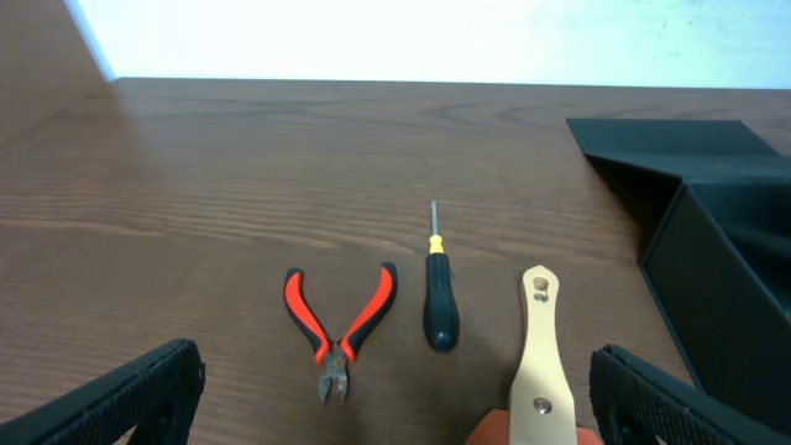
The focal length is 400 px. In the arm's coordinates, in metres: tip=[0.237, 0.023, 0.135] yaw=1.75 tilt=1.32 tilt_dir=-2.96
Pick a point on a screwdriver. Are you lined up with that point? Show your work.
Screwdriver: at (440, 313)
Spot straight below the gripper: below the image
Gap right in the image ≈ 0.026 m
Gap up in the image ≈ 0.113 m
Image right, in the arm's axes = (cos(yaw), sin(yaw)) = (cos(1.75), sin(1.75)) = (-0.178, 0.984)
Image up, in the arm's axes = (-sin(yaw), cos(yaw)) = (-0.984, -0.178)
Move = gap right × image right + gap up × image up = 0.026 × (-0.178, 0.984) + 0.113 × (-0.984, -0.178) = (-0.116, 0.005) m
Goal = tip + move = (0.237, 0.023) + (-0.116, 0.005) = (0.121, 0.028) m
Distance to move = √((-0.116)² + 0.005²) = 0.116 m
Lined up (within 0.02 m)? 0.116 ≥ 0.02, so no
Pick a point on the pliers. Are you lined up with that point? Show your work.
Pliers: at (336, 352)
Spot straight below the gripper: below the image
Gap right in the image ≈ -0.042 m
Gap up in the image ≈ 0.091 m
Image right, in the arm's axes = (cos(yaw), sin(yaw)) = (cos(1.75), sin(1.75)) = (-0.178, 0.984)
Image up, in the arm's axes = (-sin(yaw), cos(yaw)) = (-0.984, -0.178)
Move = gap right × image right + gap up × image up = -0.042 × (-0.178, 0.984) + 0.091 × (-0.984, -0.178) = (-0.082, -0.058) m
Goal = tip + move = (0.237, 0.023) + (-0.082, -0.058) = (0.155, -0.035) m
Distance to move = √((-0.082)² + (-0.058)²) = 0.100 m
Lined up (within 0.02 m)? 0.100 ≥ 0.02, so no
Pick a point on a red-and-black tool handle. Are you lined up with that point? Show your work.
Red-and-black tool handle: at (300, 313)
Spot straight below the gripper: below the image
Gap right in the image ≈ -0.070 m
Gap up in the image ≈ 0.119 m
Image right, in the arm's axes = (cos(yaw), sin(yaw)) = (cos(1.75), sin(1.75)) = (-0.178, 0.984)
Image up, in the arm's axes = (-sin(yaw), cos(yaw)) = (-0.984, -0.178)
Move = gap right × image right + gap up × image up = -0.070 × (-0.178, 0.984) + 0.119 × (-0.984, -0.178) = (-0.105, -0.090) m
Goal = tip + move = (0.237, 0.023) + (-0.105, -0.090) = (0.132, -0.067) m
Distance to move = √((-0.105)² + (-0.090)²) = 0.138 m
Lined up (within 0.02 m)? 0.138 ≥ 0.02, so no
